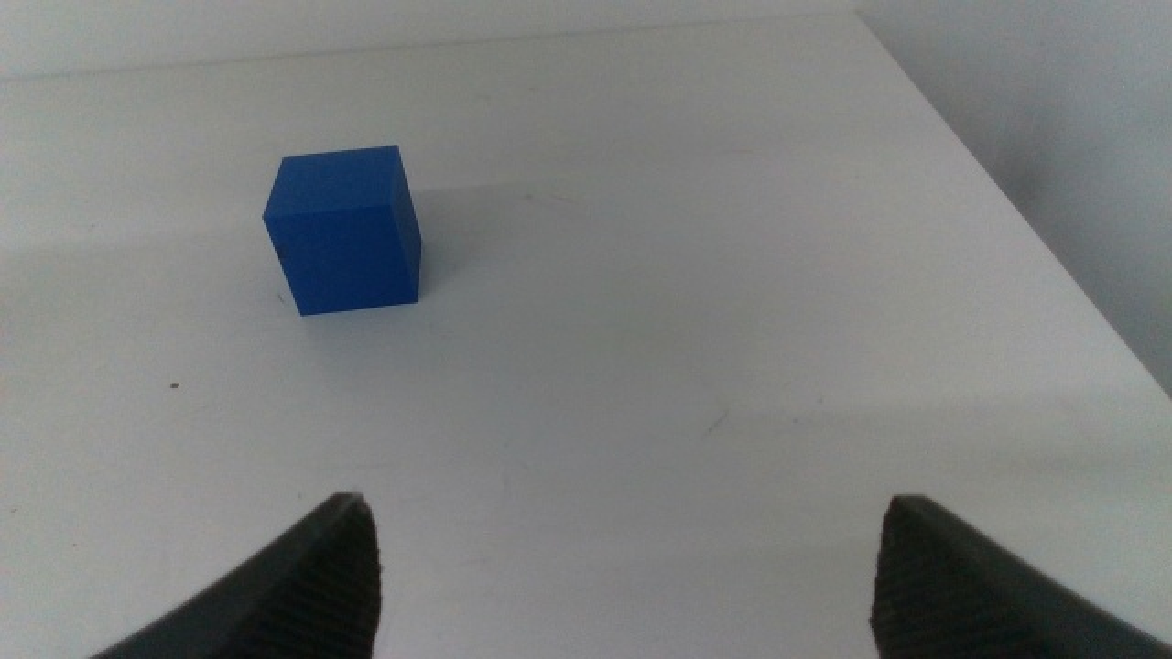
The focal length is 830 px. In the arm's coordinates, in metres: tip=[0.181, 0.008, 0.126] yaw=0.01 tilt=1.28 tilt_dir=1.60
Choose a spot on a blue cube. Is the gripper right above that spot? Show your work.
Blue cube: pixel (339, 211)
Spot straight below the gripper: below the picture
Offset right in the picture ≈ -0.112 m
Offset up in the picture ≈ 0.222 m
Picture right, in the arm's axes = (cos(yaw), sin(yaw)) = (cos(0.01), sin(0.01)) = (1.000, 0.010)
Picture up, in the arm's axes = (-sin(yaw), cos(yaw)) = (-0.010, 1.000)
Move = offset right × picture right + offset up × picture up = -0.112 × (1.000, 0.010) + 0.222 × (-0.010, 1.000) = (-0.114, 0.221) m
New position = tip + move = (0.181, 0.008) + (-0.114, 0.221) = (0.067, 0.229) m
Distance to move = √((-0.114)² + 0.221²) = 0.249 m
Lined up (within 0.02 m)? 0.249 ≥ 0.02, so no
